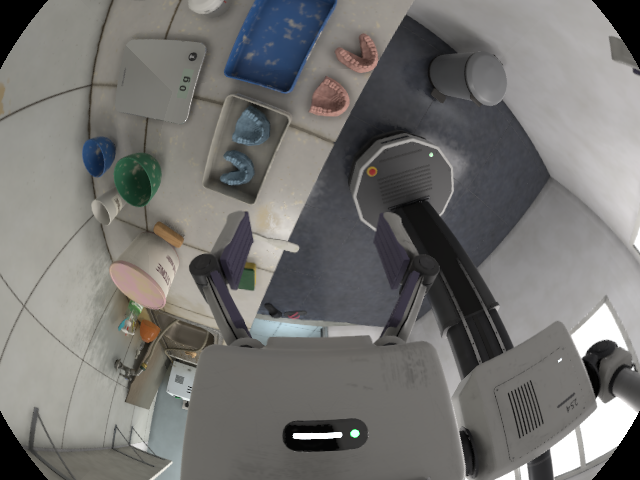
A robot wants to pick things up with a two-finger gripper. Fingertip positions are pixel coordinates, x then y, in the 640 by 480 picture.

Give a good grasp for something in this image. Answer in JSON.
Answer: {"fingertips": [[307, 96], [352, 105]]}

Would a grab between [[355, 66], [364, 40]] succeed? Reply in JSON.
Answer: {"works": false, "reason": "too_narrow"}

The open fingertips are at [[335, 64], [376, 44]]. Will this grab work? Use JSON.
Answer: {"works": true}

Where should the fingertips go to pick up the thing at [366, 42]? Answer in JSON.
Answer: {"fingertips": [[346, 72], [372, 35]]}

